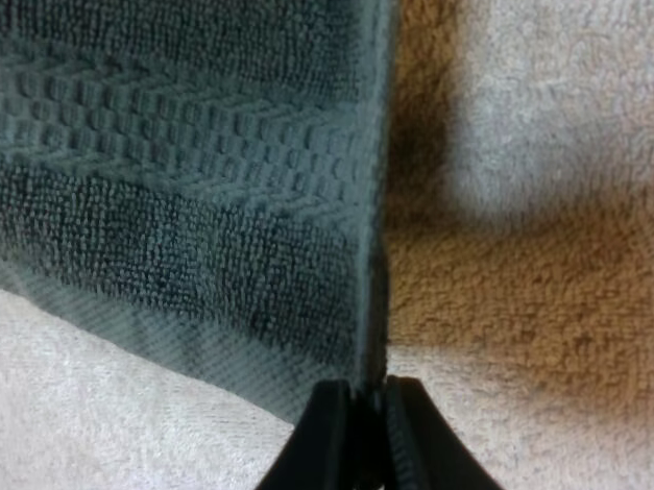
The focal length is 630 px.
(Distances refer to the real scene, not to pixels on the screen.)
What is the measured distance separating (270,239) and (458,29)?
0.07 meters

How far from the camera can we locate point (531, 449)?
7.14 inches

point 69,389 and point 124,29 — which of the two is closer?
point 124,29

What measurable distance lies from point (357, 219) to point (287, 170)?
2.0 centimetres

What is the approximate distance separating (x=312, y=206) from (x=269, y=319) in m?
0.03

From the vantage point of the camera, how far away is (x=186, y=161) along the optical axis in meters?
0.15

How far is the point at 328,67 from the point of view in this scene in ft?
0.45

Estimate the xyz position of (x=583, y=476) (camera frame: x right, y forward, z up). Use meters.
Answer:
(0.072, 0.179, -0.065)

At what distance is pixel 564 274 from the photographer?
0.16 meters

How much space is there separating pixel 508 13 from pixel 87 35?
0.319ft

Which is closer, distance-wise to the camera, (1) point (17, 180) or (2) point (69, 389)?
(1) point (17, 180)

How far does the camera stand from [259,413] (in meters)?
0.21

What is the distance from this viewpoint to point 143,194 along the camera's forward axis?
0.516 feet

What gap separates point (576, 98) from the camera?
0.15m

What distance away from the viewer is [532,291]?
0.16m

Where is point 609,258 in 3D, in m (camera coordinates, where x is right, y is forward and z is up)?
(0.069, 0.155, -0.003)

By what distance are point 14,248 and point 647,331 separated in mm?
163

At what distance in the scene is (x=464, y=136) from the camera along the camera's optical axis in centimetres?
15.9

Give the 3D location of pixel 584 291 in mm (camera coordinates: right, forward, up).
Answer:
(65, 159, -12)

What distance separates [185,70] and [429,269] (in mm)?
79

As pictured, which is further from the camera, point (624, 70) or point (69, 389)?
point (69, 389)
